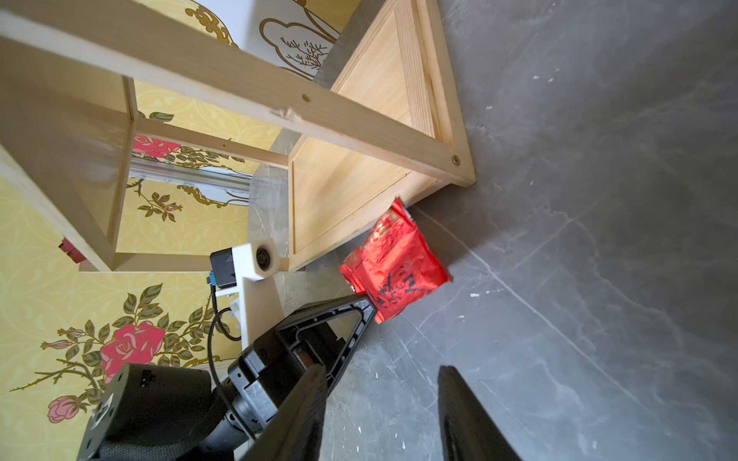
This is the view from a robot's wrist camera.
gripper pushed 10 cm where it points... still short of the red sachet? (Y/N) N.
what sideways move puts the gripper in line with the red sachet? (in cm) Right by 1.0 cm.
